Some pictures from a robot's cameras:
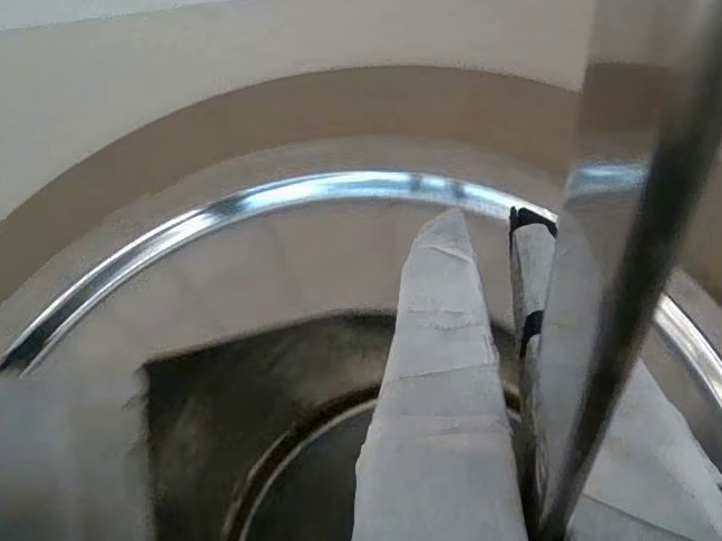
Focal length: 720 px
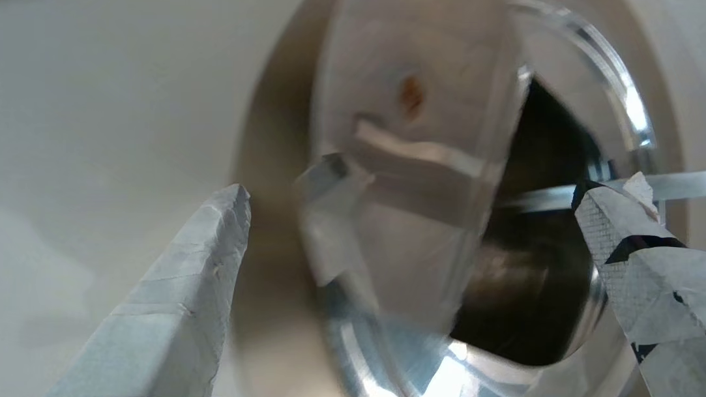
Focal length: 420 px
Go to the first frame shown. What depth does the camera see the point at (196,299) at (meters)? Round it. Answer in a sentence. The point at (196,299) appears at a camera distance of 0.22 m.
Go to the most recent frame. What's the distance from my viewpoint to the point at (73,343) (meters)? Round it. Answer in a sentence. Along the camera's viewing axis, the point at (73,343) is 0.13 m out.
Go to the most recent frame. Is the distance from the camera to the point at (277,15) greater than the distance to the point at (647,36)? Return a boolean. False
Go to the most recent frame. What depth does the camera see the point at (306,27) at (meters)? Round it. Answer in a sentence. From the look of it, the point at (306,27) is 0.16 m from the camera.
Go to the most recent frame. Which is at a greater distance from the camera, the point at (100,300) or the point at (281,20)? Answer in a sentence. Of the point at (100,300) and the point at (281,20), the more remote from the camera is the point at (281,20).
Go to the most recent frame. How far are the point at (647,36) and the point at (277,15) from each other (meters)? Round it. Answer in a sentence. Measured point to point, the point at (647,36) and the point at (277,15) are 0.23 m apart.
